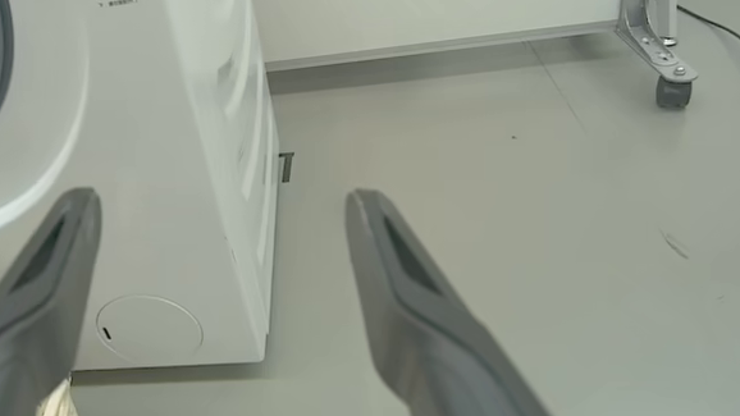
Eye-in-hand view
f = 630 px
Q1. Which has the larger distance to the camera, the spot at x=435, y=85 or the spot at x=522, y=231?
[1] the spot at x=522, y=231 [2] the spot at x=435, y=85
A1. 2

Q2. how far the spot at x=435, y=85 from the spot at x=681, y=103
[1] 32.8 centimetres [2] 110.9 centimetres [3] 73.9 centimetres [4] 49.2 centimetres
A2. 1

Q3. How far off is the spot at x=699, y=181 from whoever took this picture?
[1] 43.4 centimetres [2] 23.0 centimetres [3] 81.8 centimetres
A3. 3

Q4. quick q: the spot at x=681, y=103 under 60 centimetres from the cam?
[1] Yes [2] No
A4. 2

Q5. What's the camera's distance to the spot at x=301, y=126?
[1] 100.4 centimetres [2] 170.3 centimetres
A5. 1

